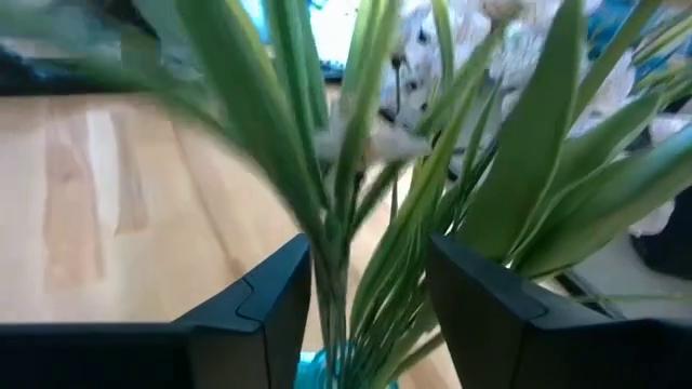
> The leaf located at (508,198): lateral and vertical shift needed to align the TCP (millimeters)?
Right: 38 mm, up: 18 mm
